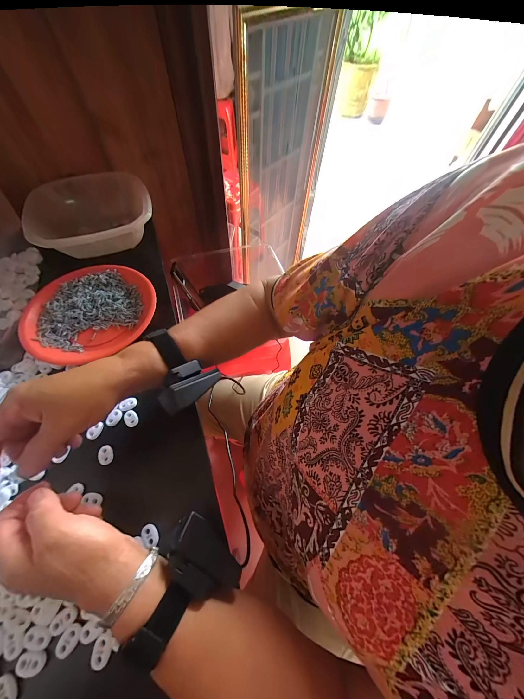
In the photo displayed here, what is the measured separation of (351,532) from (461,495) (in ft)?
0.26

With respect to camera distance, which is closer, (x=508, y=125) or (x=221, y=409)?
(x=221, y=409)

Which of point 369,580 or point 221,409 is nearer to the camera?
point 369,580

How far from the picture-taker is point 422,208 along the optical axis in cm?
17.5

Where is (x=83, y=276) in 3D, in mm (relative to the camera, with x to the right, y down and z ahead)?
(-307, -126, 427)

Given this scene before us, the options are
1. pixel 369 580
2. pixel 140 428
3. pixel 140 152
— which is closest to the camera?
pixel 369 580

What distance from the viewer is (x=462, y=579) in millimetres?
131

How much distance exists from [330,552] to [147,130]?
0.76 metres

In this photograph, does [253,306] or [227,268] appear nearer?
[253,306]

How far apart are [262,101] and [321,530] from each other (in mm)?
733

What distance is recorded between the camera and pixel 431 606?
140mm

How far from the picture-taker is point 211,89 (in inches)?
17.00

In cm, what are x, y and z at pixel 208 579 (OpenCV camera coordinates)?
(-4.4, 18.8, 20.2)

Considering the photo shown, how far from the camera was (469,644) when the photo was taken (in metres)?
0.13

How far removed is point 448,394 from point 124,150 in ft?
2.33

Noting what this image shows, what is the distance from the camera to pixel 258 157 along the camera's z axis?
1.966 feet

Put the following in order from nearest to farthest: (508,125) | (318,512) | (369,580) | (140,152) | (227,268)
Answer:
1. (369,580)
2. (318,512)
3. (140,152)
4. (227,268)
5. (508,125)

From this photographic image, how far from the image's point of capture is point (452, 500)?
0.14 m

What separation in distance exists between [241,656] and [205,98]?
74.2 cm

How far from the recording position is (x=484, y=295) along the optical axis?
146 mm

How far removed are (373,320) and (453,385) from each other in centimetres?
7.1

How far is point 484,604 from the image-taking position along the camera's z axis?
123mm

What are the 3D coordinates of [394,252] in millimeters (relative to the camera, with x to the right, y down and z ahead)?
(101, -74, 188)
